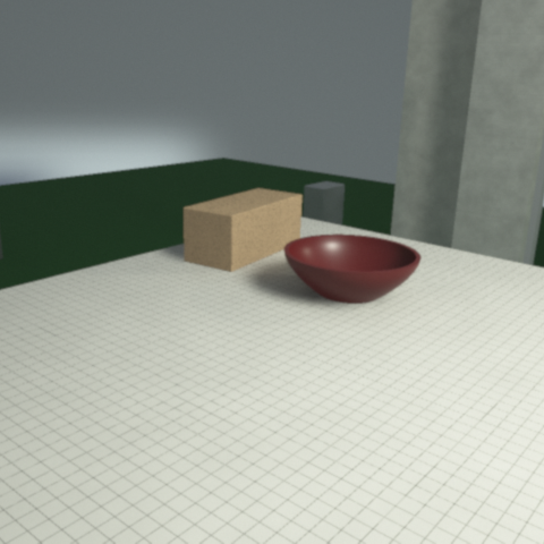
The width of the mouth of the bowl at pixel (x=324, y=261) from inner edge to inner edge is 12 centimeters.
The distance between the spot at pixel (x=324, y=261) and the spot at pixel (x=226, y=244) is 11 centimeters.
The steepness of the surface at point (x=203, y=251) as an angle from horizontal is 90 degrees.
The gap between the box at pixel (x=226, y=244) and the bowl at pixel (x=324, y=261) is 6 centimeters.
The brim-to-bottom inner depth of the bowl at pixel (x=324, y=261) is 4 centimeters.
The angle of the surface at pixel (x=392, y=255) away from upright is 32 degrees.
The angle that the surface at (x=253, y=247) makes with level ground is 90 degrees.
